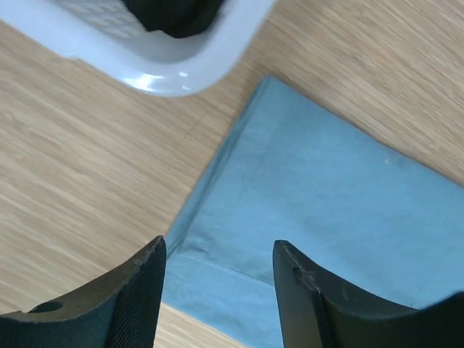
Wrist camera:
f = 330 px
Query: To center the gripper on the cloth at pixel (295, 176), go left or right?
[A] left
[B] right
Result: [B]
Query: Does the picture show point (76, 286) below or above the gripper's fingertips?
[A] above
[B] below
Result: [B]
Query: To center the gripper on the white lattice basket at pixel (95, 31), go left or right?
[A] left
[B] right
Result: [A]
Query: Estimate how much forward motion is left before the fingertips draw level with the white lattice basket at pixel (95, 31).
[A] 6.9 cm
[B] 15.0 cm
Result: [A]
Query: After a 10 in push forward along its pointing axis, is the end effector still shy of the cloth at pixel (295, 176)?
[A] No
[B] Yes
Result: [A]
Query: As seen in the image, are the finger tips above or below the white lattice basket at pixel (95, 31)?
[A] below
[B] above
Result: [A]
